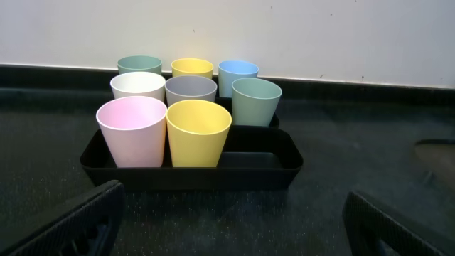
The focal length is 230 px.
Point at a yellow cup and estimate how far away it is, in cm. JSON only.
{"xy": [197, 118], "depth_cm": 31.4}
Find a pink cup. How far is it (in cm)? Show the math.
Location: (130, 116)
Edge pixels: (131, 97), (131, 166)
Apparent size = 166 - 97 = 69 px
Physical size ≈ 8.5 cm
Depth = focal length · physical size / apparent size = 230 · 8.5 / 69 = 28.3 cm
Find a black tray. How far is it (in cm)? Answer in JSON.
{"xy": [261, 160], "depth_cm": 35.2}
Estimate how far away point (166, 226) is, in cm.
24.6
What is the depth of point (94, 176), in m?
0.257
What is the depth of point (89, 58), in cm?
48.3
